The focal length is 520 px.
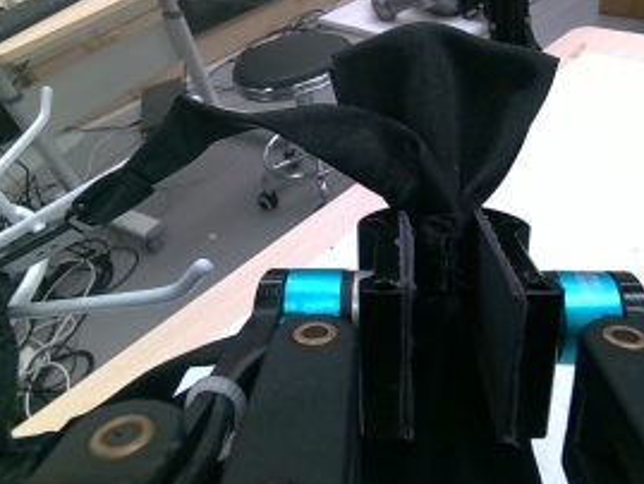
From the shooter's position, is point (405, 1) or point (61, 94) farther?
point (405, 1)

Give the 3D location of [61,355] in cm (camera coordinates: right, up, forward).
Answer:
(-65.6, -28.8, 142.1)

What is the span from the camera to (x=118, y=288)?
1498 millimetres

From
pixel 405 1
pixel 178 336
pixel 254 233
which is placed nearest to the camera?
pixel 178 336

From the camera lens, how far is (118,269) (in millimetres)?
1557

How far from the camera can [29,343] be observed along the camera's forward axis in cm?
145.8

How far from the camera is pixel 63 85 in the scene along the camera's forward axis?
5.292 ft

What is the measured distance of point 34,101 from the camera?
1.556m

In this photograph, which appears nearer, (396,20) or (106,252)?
(106,252)

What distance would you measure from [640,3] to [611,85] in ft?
6.078

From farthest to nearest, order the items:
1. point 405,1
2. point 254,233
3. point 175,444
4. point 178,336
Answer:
point 405,1
point 254,233
point 178,336
point 175,444

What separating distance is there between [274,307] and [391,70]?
4.4 cm

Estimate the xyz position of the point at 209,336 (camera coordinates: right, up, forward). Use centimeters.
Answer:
(-8.3, -7.1, 40.6)

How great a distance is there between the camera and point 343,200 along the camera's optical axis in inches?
19.62

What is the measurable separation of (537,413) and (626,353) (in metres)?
0.019

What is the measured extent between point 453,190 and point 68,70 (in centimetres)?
177.3

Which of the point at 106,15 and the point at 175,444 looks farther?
the point at 106,15

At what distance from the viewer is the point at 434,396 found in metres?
0.087

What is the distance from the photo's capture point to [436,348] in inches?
3.41

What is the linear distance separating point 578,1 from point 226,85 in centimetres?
161.6

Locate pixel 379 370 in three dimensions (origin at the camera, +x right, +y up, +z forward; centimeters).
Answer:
(0.9, -2.0, 8.1)

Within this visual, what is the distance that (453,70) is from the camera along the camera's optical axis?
0.086m

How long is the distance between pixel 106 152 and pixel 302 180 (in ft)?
3.007
